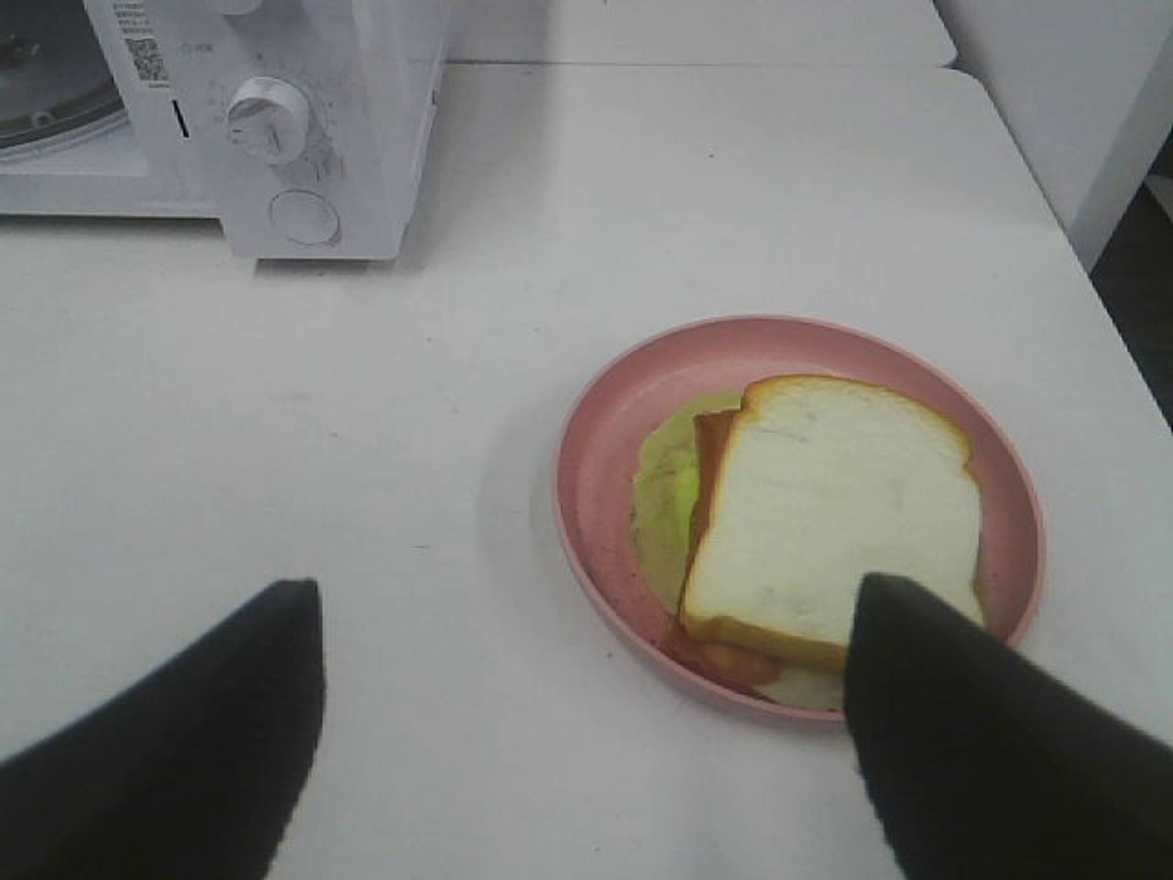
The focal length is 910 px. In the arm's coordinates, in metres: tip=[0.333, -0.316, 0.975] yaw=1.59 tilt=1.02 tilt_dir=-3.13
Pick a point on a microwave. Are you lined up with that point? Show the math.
Microwave: at (270, 118)
Spot straight below the gripper: below the image
Gap right in the image ≈ -0.139 m
Gap up in the image ≈ 0.319 m
Image right, in the arm's axes = (cos(yaw), sin(yaw)) = (cos(1.59), sin(1.59)) = (-0.019, 1.000)
Image up, in the arm's axes = (-sin(yaw), cos(yaw)) = (-1.000, -0.019)
Move = gap right · image right + gap up · image up = -0.139 · (-0.019, 1.000) + 0.319 · (-1.000, -0.019) = (-0.316, -0.145) m
Goal = tip + move = (0.333, -0.316) + (-0.316, -0.145) = (0.017, -0.461) m
Distance to move = √((-0.316)² + (-0.145)²) = 0.348 m
Lined up (within 0.02 m)? 0.348 ≥ 0.02, so no
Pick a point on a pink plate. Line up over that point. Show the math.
Pink plate: at (726, 352)
Spot straight below the gripper: below the image
Gap right in the image ≈ 0.082 m
Gap up in the image ≈ 0.255 m
Image right, in the arm's axes = (cos(yaw), sin(yaw)) = (cos(1.59), sin(1.59)) = (-0.019, 1.000)
Image up, in the arm's axes = (-sin(yaw), cos(yaw)) = (-1.000, -0.019)
Move = gap right · image right + gap up · image up = 0.082 · (-0.019, 1.000) + 0.255 · (-1.000, -0.019) = (-0.257, 0.077) m
Goal = tip + move = (0.333, -0.316) + (-0.257, 0.077) = (0.076, -0.239) m
Distance to move = √((-0.257)² + 0.077²) = 0.268 m
Lined up before moving (within 0.02 m)? 0.268 ≥ 0.02, so no
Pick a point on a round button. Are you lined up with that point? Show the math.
Round button: at (303, 215)
Spot straight below the gripper: below the image
Gap right in the image ≈ -0.140 m
Gap up in the image ≈ 0.331 m
Image right, in the arm's axes = (cos(yaw), sin(yaw)) = (cos(1.59), sin(1.59)) = (-0.019, 1.000)
Image up, in the arm's axes = (-sin(yaw), cos(yaw)) = (-1.000, -0.019)
Move = gap right · image right + gap up · image up = -0.140 · (-0.019, 1.000) + 0.331 · (-1.000, -0.019) = (-0.328, -0.146) m
Goal = tip + move = (0.333, -0.316) + (-0.328, -0.146) = (0.005, -0.462) m
Distance to move = √((-0.328)² + (-0.146)²) = 0.359 m
Lined up (within 0.02 m)? 0.359 ≥ 0.02, so no
